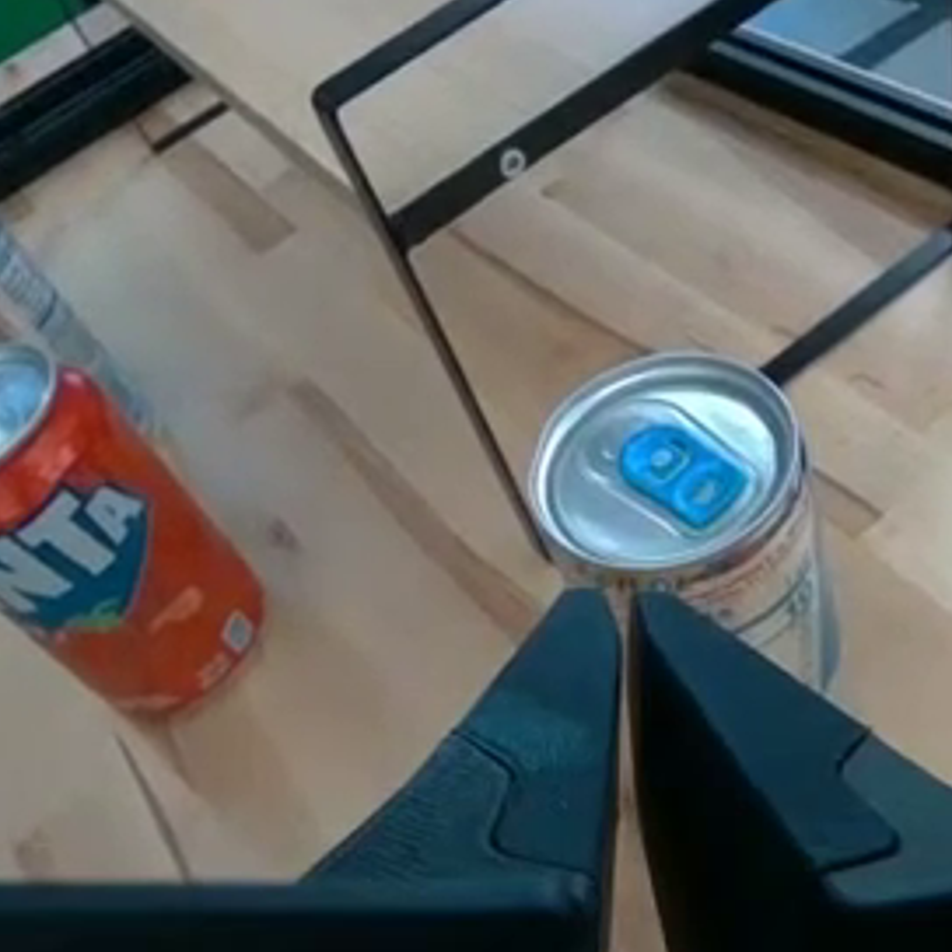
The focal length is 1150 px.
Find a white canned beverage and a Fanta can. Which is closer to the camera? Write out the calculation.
White canned beverage: at (673, 512), depth ≈ 20.3 cm
Fanta can: at (43, 502), depth ≈ 30.4 cm
Comparison: 20.3 < 30.4
Closer to the camera: white canned beverage
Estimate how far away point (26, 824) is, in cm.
37.1
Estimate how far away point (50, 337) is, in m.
0.423
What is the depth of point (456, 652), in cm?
36.5
